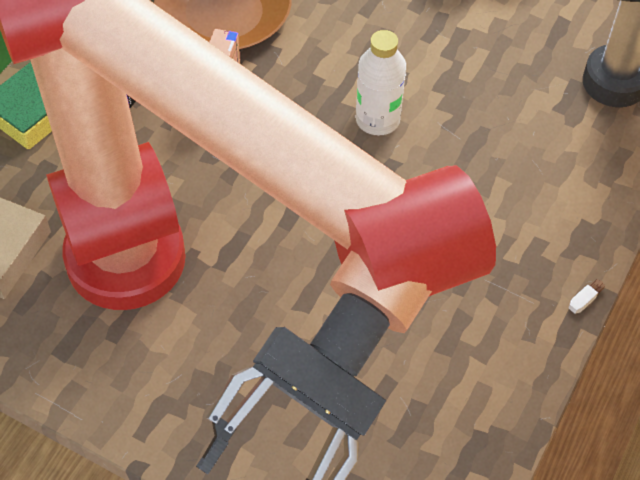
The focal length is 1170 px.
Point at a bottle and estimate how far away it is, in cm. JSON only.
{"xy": [380, 85], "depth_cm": 132.0}
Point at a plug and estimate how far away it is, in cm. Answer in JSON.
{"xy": [586, 296], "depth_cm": 126.2}
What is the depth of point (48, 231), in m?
1.307
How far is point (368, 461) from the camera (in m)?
1.168
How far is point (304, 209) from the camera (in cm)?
97.6
